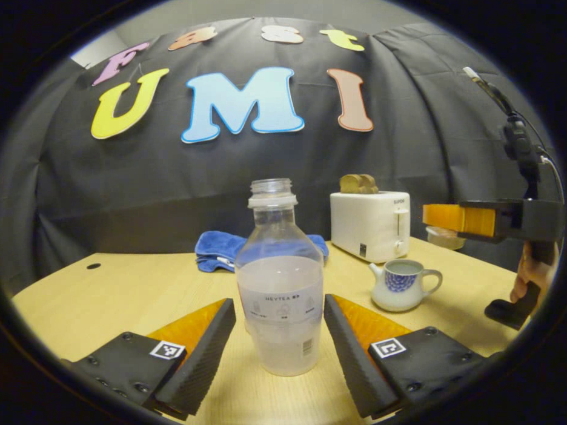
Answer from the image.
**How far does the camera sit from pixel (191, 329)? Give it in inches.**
3.4 inches

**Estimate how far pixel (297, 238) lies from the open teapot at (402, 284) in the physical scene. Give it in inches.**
8.0 inches

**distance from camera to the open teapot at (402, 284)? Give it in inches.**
8.4 inches

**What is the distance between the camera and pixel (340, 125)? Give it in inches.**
21.3 inches

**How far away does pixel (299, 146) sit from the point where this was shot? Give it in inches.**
21.3 inches

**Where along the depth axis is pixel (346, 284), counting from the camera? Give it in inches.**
12.6 inches

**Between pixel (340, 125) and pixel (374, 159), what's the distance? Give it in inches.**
6.5 inches

